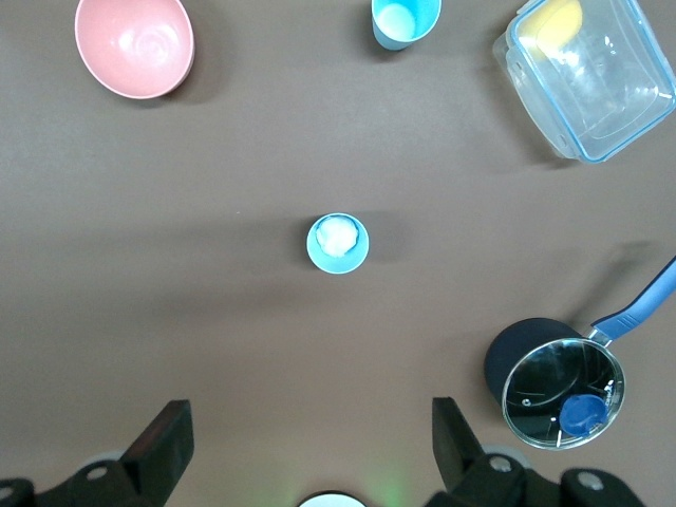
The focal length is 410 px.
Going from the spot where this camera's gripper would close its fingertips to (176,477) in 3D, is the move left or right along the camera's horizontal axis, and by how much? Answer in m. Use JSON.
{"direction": "left", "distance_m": 0.043}

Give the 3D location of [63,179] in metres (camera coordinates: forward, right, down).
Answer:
(0.558, -0.382, -0.105)

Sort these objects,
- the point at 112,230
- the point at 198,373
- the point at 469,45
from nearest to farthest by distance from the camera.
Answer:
the point at 469,45 < the point at 112,230 < the point at 198,373

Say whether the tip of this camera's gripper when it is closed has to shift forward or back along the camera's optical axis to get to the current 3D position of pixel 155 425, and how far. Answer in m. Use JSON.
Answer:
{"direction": "back", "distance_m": 0.035}

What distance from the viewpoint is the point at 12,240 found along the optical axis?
0.576 meters

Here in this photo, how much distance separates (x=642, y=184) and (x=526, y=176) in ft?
0.560

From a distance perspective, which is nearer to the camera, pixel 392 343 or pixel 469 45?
pixel 469 45

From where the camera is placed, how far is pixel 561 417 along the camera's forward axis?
0.523 meters

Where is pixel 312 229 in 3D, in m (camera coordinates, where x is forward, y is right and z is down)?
(0.557, -0.039, -0.035)

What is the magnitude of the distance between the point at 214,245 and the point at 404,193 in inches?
11.00

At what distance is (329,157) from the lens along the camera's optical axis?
56.1cm

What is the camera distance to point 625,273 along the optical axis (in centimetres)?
61.2

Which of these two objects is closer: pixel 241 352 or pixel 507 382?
pixel 507 382

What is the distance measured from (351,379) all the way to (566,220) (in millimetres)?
401

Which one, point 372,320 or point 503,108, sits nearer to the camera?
point 503,108

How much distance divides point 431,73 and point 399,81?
0.043 metres

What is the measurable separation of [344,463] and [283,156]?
505 millimetres

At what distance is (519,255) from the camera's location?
0.601 metres

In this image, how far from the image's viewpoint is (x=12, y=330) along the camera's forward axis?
1.996ft

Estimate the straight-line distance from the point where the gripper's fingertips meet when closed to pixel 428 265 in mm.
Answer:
462

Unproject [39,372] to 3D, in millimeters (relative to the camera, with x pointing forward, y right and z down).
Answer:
(626, -466, 181)

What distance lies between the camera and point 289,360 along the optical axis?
63.3 cm

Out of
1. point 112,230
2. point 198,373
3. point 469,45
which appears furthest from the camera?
point 198,373

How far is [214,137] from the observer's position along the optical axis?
55.1 centimetres

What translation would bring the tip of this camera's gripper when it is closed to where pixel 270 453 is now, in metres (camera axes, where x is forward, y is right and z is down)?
(0.508, -0.104, 0.269)

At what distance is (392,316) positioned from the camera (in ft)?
2.033

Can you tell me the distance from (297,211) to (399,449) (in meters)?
0.428
